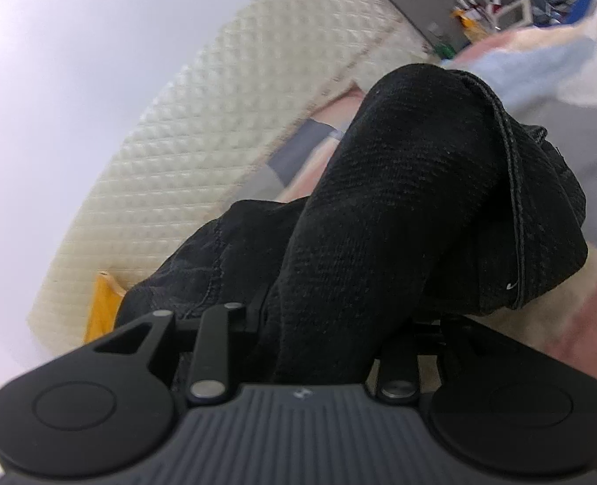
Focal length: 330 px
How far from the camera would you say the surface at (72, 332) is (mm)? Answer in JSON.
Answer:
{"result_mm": 1021}
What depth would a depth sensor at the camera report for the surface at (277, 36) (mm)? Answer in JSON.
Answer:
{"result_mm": 785}
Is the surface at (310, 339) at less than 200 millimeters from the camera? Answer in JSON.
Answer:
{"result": true}
